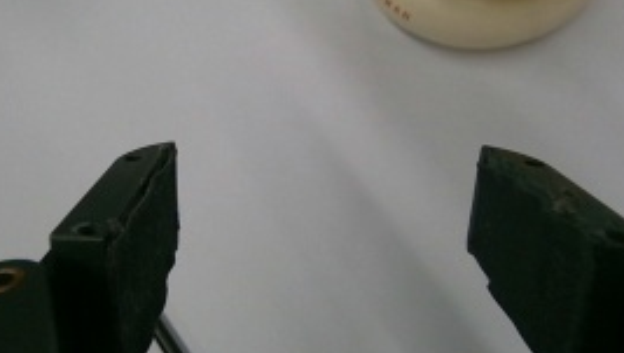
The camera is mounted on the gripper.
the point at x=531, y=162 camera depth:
4 inches
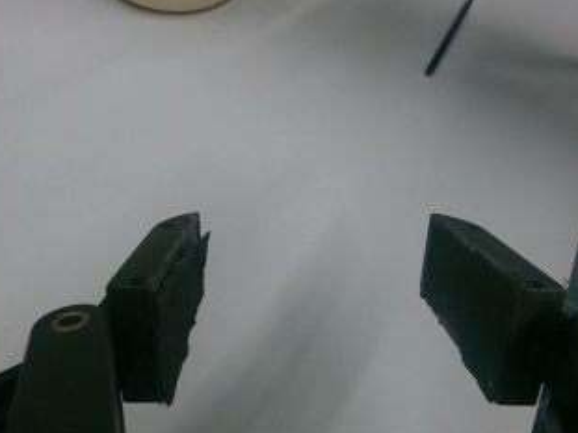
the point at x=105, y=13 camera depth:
11 inches
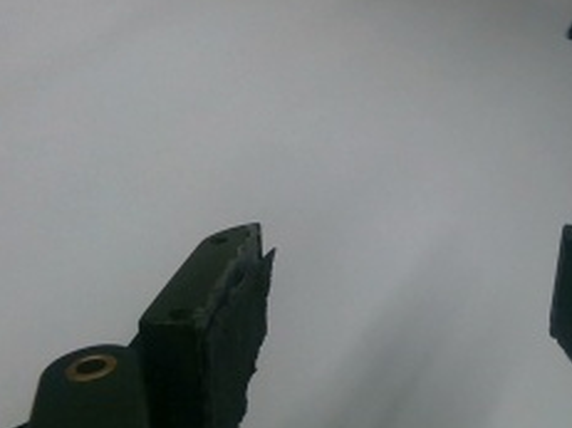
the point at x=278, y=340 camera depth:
7 inches
